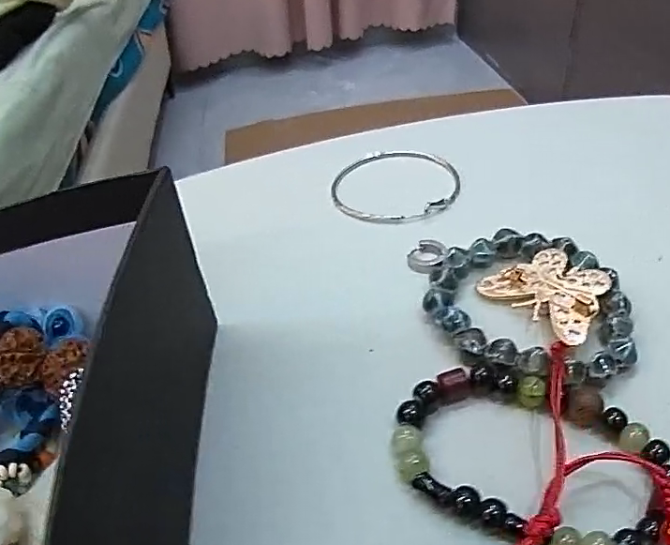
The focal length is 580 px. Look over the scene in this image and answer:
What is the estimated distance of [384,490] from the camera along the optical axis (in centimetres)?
13.2

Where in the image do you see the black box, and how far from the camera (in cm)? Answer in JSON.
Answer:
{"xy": [134, 492], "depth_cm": 10.6}

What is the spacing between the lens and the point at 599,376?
0.471 feet

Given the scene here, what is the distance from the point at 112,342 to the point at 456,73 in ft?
4.756

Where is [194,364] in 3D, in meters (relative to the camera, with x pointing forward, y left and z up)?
(0.157, 0.039, -0.023)

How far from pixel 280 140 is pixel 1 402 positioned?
1120 mm

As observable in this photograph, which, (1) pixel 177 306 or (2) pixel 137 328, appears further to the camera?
(1) pixel 177 306

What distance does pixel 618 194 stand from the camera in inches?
8.33

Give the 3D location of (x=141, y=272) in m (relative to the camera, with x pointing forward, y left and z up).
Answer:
(0.128, 0.044, 0.002)

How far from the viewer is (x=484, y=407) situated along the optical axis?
14.5cm

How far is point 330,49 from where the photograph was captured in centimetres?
165.4

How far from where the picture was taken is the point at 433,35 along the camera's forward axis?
1675 millimetres

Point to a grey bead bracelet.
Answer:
(462, 319)

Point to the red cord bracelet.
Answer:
(541, 528)

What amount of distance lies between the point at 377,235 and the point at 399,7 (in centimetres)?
150.8

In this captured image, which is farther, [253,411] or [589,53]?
[589,53]

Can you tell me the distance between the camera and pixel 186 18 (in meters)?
1.420

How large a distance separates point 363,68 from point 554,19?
1.873 feet

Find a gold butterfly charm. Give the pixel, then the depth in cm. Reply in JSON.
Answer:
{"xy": [551, 286], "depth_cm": 16.9}

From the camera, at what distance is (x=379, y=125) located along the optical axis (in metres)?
1.222

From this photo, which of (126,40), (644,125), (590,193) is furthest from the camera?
(126,40)

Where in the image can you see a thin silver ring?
(396, 188)
